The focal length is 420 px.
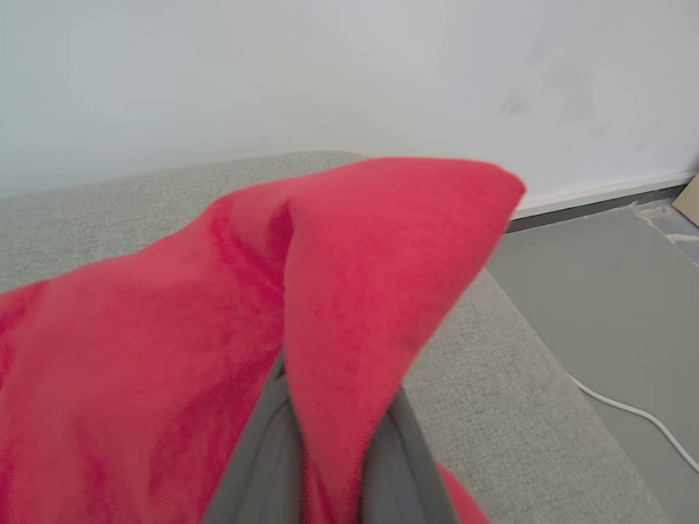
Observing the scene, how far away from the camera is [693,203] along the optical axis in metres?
1.03

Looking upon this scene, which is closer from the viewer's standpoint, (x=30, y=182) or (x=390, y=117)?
(x=30, y=182)

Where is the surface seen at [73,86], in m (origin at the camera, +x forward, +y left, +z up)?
(0.356, 0.247, 0.158)

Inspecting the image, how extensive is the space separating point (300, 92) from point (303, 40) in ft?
0.18

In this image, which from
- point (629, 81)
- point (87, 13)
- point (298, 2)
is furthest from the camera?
point (629, 81)

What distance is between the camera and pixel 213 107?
1.376 feet

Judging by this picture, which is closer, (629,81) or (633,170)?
(629,81)

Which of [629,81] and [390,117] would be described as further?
[629,81]

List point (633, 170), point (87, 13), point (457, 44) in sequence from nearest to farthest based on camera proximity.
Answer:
point (87, 13) → point (457, 44) → point (633, 170)

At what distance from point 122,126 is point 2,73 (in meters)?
0.10

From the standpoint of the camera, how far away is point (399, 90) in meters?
0.49

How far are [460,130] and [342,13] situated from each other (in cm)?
24.8

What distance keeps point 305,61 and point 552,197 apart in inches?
23.00

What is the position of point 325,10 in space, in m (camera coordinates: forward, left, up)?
(0.390, 0.023, 0.243)

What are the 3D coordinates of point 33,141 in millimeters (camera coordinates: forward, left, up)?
(377, 300, 115)

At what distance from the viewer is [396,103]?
50.3 cm

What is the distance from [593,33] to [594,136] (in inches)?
8.34

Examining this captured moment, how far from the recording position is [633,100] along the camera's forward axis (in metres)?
0.67

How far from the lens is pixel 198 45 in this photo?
1.219 feet

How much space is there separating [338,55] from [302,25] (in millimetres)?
51

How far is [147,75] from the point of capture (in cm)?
37.3

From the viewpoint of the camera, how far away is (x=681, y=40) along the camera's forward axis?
1.983 ft

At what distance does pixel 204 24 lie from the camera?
0.36 m
